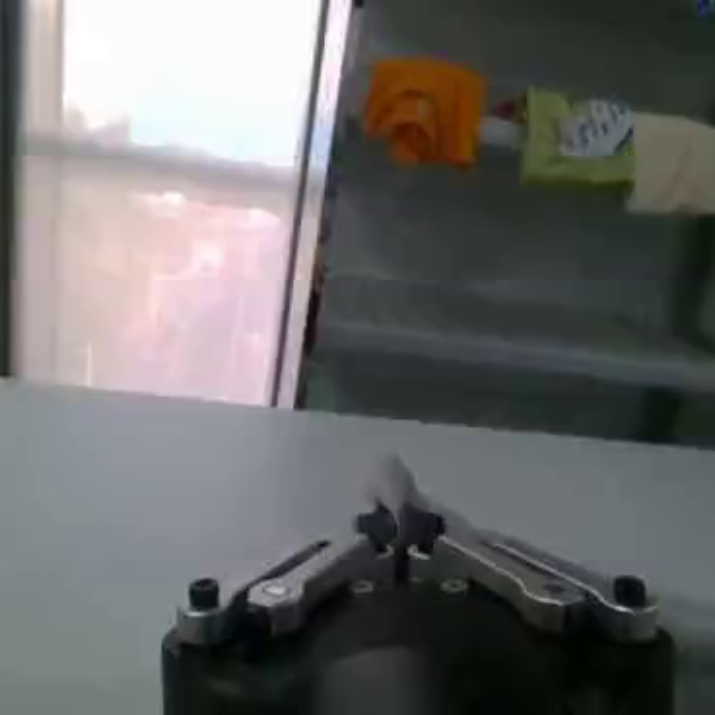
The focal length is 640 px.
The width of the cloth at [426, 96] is 0.174m.
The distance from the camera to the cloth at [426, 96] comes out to 0.970m.
